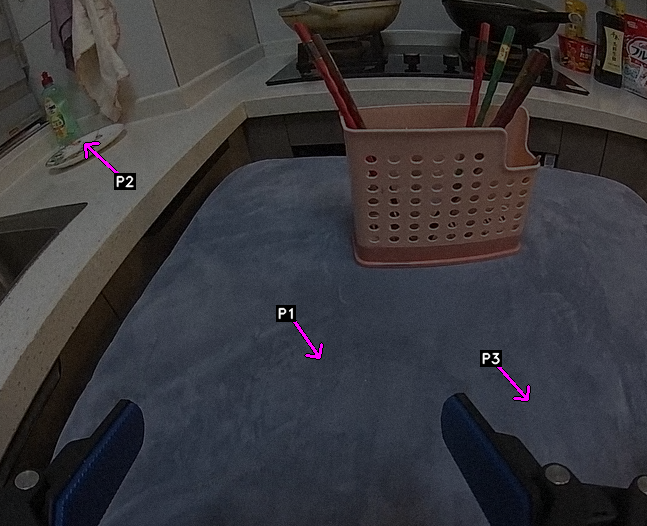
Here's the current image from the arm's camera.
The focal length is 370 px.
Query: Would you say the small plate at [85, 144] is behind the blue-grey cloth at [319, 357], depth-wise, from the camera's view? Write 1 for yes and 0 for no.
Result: 1
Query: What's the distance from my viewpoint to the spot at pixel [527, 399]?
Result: ~24.7 centimeters
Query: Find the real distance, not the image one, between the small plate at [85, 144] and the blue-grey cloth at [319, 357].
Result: ~75.8 centimeters
